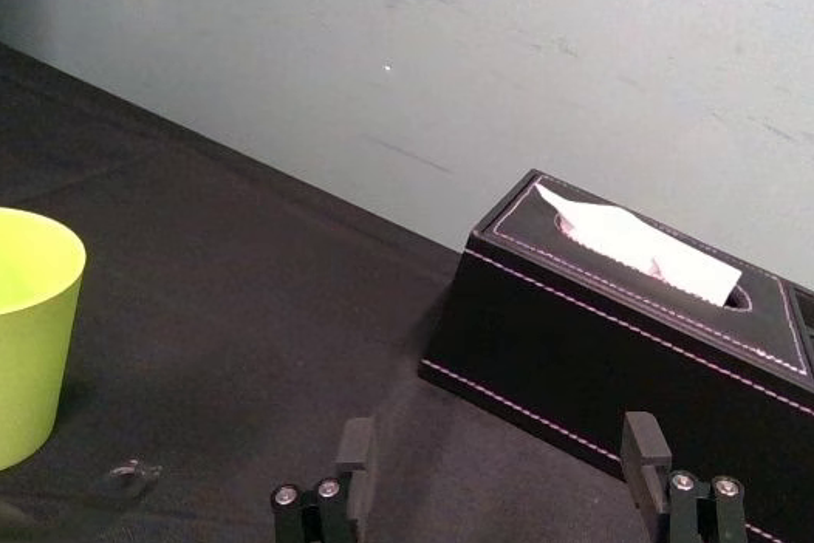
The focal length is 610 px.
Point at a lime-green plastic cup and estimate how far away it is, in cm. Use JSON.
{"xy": [23, 260], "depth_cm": 22.7}
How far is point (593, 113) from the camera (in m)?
0.654
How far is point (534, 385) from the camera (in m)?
0.315
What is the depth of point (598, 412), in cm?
30.7
